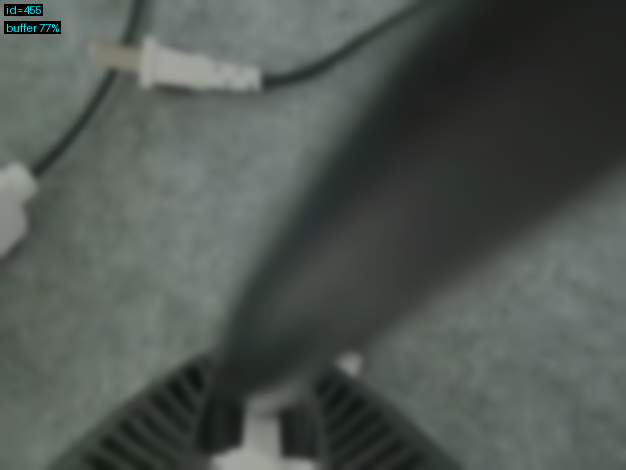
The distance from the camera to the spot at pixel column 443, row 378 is 0.204 m.
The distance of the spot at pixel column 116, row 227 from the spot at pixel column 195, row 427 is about 0.127 m.
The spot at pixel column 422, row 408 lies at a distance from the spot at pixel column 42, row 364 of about 0.113 m.
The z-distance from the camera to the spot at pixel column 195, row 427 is 0.106 m.
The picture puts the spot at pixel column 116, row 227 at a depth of 0.221 m.
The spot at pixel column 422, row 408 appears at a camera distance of 0.201 m.
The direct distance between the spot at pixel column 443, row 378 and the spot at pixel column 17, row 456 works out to 0.124 m.
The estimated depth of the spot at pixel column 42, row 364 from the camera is 0.208 m.
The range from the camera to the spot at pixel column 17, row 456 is 0.200 m.
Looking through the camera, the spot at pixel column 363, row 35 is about 0.238 m away.
